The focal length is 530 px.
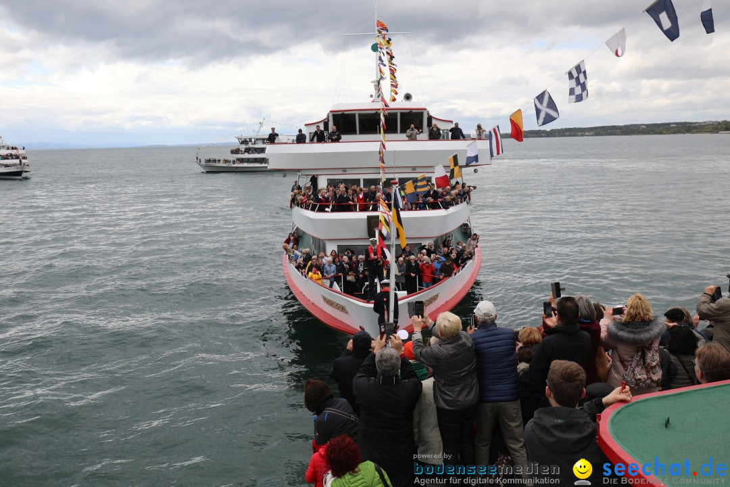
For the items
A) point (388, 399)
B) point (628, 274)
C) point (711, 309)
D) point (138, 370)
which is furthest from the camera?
point (628, 274)

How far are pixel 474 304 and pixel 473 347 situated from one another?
1451cm

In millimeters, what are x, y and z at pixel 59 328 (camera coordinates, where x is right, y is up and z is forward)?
(-10236, -2845, 17688)

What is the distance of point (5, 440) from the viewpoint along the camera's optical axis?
36.2 feet

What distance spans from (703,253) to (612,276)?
25.2 feet

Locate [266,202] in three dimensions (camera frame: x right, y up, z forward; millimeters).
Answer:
(-10152, 4221, 54438)

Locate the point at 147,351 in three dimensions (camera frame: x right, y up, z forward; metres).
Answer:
(-6.47, -3.20, 15.66)

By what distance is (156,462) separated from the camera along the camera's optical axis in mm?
10195

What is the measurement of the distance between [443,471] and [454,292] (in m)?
11.0

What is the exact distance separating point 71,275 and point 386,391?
24.6m

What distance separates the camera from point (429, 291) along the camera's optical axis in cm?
1399

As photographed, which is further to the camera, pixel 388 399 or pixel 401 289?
pixel 401 289

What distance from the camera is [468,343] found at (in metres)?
5.05

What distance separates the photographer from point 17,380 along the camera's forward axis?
13.9 m

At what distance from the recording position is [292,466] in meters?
9.92

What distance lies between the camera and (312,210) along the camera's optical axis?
16.8 meters

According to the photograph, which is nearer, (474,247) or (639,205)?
(474,247)

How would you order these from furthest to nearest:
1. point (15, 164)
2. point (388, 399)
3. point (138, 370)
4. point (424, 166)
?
1. point (15, 164)
2. point (424, 166)
3. point (138, 370)
4. point (388, 399)

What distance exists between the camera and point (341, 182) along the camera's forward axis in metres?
18.1

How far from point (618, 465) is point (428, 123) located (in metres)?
17.6

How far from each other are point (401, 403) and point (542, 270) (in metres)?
21.6

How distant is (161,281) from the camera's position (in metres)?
23.7

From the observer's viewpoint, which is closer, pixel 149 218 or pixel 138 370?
pixel 138 370
